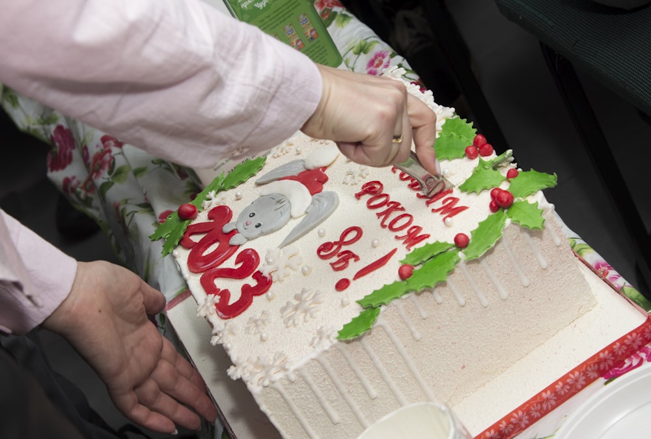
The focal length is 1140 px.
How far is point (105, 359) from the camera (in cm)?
117.1
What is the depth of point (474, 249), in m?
1.049
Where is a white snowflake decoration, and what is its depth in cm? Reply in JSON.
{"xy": [262, 369], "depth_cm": 106.4}
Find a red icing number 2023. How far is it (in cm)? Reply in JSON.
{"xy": [221, 257], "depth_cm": 120.0}
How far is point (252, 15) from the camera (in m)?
1.400
